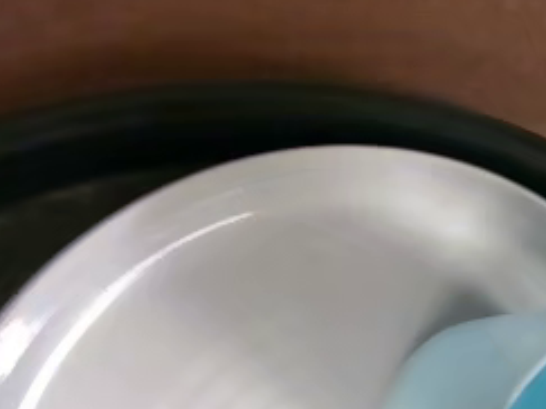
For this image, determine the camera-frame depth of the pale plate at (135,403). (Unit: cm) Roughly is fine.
18
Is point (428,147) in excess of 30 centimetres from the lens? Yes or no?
No
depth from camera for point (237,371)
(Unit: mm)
184
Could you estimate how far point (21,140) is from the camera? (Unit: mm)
170
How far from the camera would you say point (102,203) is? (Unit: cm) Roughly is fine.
19
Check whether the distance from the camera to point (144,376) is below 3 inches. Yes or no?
No
